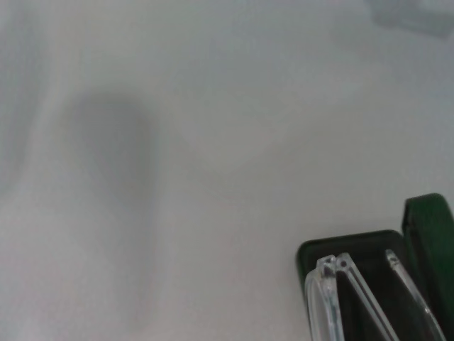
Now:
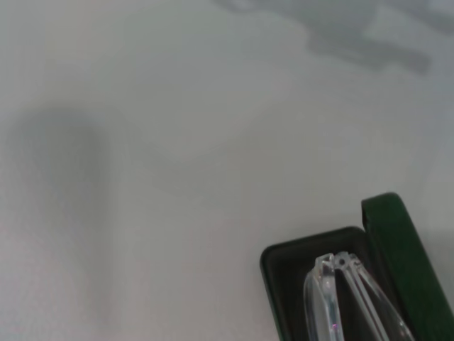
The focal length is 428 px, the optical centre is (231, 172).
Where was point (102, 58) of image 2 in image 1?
[157, 54]
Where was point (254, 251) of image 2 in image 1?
[290, 246]
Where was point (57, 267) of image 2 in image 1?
[102, 244]
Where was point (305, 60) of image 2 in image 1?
[351, 68]
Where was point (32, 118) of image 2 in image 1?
[89, 105]
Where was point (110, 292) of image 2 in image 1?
[150, 272]
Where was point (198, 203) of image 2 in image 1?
[238, 196]
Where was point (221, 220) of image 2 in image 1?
[260, 214]
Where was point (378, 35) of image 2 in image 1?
[425, 49]
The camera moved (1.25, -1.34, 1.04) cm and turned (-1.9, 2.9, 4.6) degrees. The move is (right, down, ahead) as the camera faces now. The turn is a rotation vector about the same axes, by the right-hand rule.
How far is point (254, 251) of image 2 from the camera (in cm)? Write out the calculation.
In image 1: (290, 246)
Lens distortion: small
With the camera's turn undone = (290, 246) rotated by (1.9, -2.9, -4.6) degrees = (273, 227)
Shift in y = 227 - 251 = -24 px
Pixels from centre = 227 - 172 = 55 px
Depth = (focal length × move down - pixels from centre × move ahead) / shift = (428 × (-1.34) - 55 × 1.04) / (-24) = (-573.52 - 57.2) / (-24) = -630.72 / (-24) = 26.3 cm
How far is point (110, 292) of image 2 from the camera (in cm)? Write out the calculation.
In image 1: (150, 272)
Lens distortion: small
With the camera's turn undone = (150, 272) rotated by (1.9, -2.9, -4.6) degrees = (136, 265)
Shift in y = 265 - 292 = -27 px
Pixels from centre = 265 - 172 = 93 px
Depth = (focal length × move down - pixels from centre × move ahead) / shift = (428 × (-1.34) - 93 × 1.04) / (-27) = (-573.52 - 96.72) / (-27) = -670.24 / (-27) = 24.8 cm
